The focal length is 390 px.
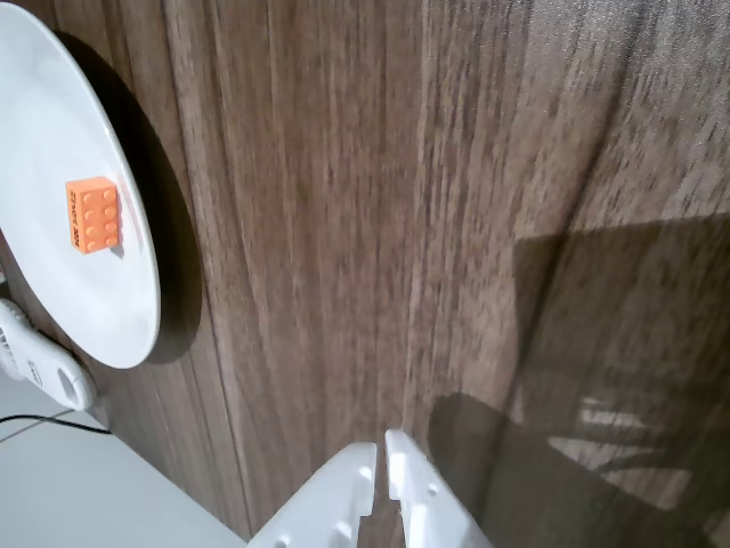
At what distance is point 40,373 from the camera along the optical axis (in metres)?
0.387

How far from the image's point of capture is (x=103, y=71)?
184mm

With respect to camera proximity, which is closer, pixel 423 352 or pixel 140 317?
pixel 423 352

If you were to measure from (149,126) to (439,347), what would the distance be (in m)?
0.158

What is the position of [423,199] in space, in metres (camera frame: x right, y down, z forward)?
(0.027, -0.030, 0.117)

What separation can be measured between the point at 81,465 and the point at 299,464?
333 mm

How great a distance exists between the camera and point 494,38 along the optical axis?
0.093 meters

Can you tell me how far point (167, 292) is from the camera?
22.4cm

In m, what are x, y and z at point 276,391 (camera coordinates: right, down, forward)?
(-0.029, 0.046, 0.199)

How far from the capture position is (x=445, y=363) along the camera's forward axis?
0.135 meters

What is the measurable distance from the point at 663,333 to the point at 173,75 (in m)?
0.183

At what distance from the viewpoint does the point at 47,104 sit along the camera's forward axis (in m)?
0.217

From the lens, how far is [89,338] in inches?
10.57

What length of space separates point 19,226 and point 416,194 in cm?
29.9

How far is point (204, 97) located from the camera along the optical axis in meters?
0.153

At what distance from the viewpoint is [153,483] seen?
40.7cm

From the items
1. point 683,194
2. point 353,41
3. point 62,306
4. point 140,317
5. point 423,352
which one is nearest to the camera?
point 683,194

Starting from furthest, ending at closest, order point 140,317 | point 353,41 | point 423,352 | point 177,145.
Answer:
point 140,317 > point 177,145 > point 423,352 > point 353,41

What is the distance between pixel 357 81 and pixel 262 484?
22.7 centimetres

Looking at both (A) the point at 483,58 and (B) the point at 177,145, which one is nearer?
(A) the point at 483,58

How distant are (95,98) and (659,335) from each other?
8.25 inches

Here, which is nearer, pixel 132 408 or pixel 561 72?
pixel 561 72

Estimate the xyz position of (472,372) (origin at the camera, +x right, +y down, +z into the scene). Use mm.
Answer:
(46, 24, 130)
